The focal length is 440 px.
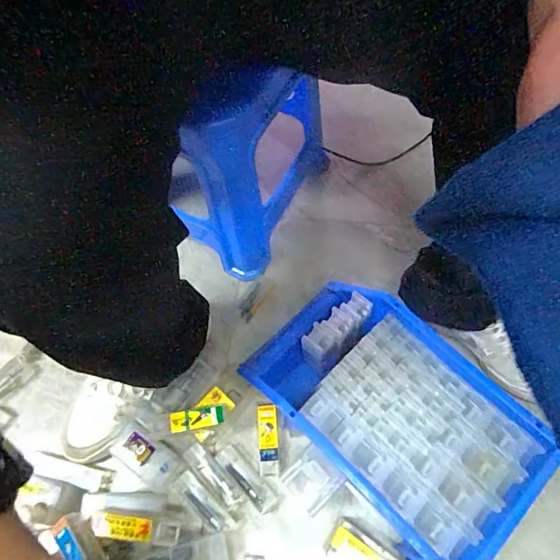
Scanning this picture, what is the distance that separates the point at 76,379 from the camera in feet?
2.143

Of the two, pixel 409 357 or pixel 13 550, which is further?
pixel 409 357

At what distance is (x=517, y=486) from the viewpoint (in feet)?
1.589

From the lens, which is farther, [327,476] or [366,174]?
[366,174]

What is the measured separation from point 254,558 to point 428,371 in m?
0.328

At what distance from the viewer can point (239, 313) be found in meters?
0.700

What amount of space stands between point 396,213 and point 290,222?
0.200 metres

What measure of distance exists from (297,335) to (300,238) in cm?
20.6

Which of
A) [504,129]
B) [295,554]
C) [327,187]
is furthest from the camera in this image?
[327,187]

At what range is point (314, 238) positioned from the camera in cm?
78.9

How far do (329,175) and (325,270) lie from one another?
0.195 m

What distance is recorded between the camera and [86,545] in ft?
1.624

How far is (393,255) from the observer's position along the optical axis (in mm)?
781

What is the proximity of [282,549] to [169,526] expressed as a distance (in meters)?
0.148

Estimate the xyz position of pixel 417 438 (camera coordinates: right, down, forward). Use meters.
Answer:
(0.163, 0.187, 0.516)

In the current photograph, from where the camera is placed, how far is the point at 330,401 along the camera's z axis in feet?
1.763

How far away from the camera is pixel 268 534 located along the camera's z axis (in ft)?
1.863

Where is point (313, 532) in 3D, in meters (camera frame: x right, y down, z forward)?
(0.043, 0.330, 0.571)

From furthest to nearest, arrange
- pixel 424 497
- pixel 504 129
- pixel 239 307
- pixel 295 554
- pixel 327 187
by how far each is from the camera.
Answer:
pixel 327 187 > pixel 239 307 > pixel 295 554 > pixel 424 497 > pixel 504 129

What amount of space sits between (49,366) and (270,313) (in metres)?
0.350

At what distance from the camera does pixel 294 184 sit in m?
0.695

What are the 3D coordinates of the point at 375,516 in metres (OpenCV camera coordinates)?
(0.126, 0.313, 0.577)

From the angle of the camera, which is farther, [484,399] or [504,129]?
[484,399]
